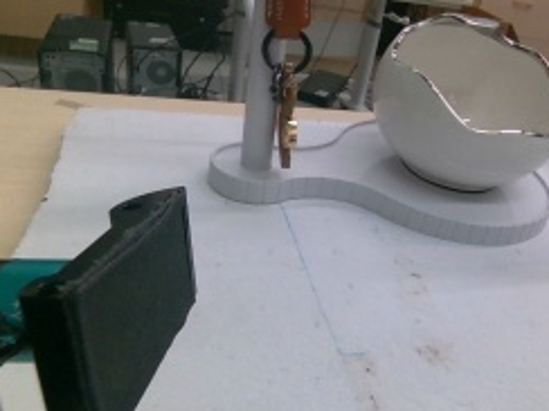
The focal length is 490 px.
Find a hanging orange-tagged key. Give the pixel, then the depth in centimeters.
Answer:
(286, 66), 27.2 centimeters

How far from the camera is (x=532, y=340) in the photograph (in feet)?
0.756

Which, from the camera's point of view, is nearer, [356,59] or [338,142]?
[338,142]

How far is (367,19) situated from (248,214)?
1.895 metres

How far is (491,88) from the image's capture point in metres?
0.360

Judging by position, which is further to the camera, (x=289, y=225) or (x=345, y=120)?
(x=345, y=120)

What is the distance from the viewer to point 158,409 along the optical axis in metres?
0.186

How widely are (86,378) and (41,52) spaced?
4.934 ft

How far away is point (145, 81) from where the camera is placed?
1642 mm

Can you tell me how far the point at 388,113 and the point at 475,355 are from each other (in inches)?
6.44

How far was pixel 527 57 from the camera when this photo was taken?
13.34 inches

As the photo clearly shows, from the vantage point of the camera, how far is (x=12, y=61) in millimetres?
2250

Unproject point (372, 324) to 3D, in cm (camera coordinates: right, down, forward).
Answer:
(4.7, 5.7, 23.1)

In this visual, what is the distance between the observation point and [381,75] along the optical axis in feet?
1.051

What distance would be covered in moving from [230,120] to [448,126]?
195 mm

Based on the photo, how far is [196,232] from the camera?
27.8 cm

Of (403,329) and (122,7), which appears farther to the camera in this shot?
(122,7)

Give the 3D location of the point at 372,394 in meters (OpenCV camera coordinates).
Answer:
(0.040, 0.077, 0.198)
